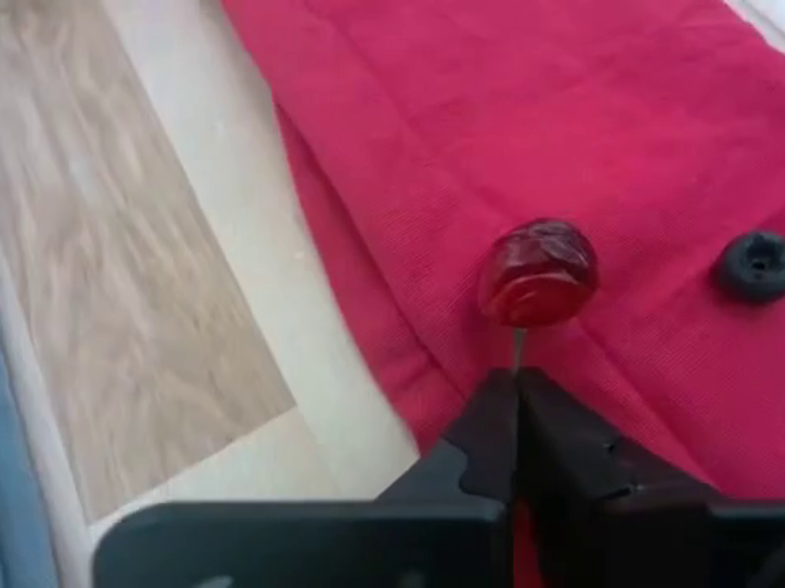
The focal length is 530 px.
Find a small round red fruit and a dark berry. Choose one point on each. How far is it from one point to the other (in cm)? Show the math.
Small round red fruit: pixel (538, 271), depth ≈ 9.9 cm
Dark berry: pixel (758, 263), depth ≈ 11.2 cm
Difference in the image plane ≈ 4.9 cm
Depth difference = 11.2 - 9.9 = 1.3 cm
Total distance = sqrt(difference in the image plane^2 + depth difference^2) = sqrt(4.9^2 + 1.3^2) = 5.1 cm
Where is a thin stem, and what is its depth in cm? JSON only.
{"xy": [517, 342], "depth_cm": 10.9}
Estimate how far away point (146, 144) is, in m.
0.139
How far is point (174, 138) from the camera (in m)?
0.140
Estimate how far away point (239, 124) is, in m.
0.141
